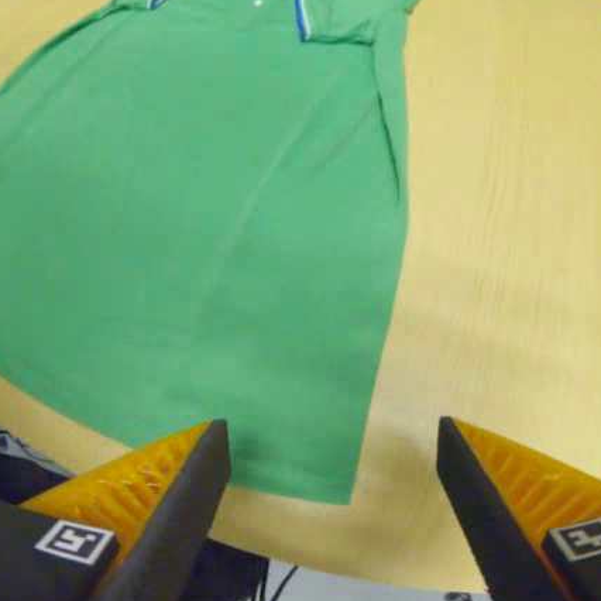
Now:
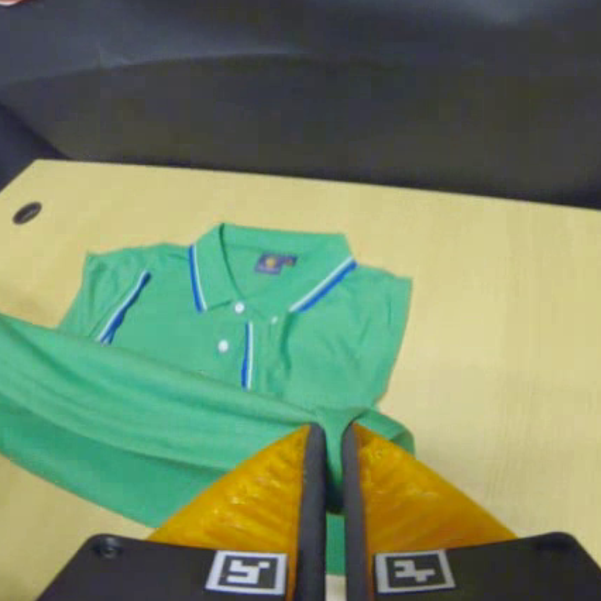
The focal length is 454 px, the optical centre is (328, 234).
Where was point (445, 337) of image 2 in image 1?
[453, 3]
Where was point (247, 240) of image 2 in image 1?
out of view
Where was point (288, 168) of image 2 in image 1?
out of view
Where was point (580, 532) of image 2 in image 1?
[578, 114]
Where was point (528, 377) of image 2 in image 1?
[518, 29]
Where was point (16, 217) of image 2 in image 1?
out of view
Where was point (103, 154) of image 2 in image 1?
out of view
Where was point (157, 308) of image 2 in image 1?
out of view
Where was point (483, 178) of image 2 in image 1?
out of view
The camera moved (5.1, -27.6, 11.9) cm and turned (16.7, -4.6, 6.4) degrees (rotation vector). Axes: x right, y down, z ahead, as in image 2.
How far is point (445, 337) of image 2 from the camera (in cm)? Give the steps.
Match in image 1: (453, 3)
Lens distortion: too large to triangulate
Depth by eye ≈ 37.4 cm
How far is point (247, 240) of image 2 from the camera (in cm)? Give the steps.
Match in image 1: out of view, so can't triangulate
Depth by eye ≈ 49.7 cm
